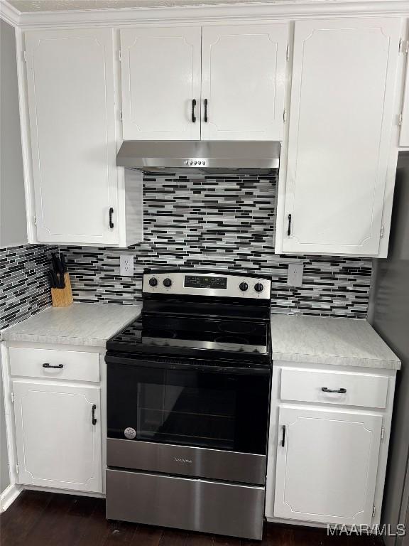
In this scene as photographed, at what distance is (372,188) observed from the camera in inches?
74.7

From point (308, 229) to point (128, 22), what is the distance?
128cm

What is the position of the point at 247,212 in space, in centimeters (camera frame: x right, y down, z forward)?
(24, -34, 231)

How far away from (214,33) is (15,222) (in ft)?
4.25

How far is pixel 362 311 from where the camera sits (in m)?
2.30

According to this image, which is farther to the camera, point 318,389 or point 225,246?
point 225,246

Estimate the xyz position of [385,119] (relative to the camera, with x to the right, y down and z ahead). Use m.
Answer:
(0.80, -0.68, 1.83)

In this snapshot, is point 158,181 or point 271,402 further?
point 158,181

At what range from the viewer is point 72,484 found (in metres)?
2.07

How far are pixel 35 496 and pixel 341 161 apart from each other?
2.26 meters

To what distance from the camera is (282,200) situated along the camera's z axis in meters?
1.97

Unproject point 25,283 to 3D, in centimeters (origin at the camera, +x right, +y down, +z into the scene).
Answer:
(-96, 6, 221)

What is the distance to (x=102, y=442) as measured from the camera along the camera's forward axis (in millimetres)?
2006

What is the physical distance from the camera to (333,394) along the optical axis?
5.97 feet

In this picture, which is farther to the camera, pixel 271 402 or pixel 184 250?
pixel 184 250

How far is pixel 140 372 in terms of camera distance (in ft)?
6.13

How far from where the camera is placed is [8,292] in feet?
6.79

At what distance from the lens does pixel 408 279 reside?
5.83 feet

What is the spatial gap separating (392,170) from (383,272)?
515mm

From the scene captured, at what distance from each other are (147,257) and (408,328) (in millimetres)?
1425

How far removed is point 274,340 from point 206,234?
0.76 metres
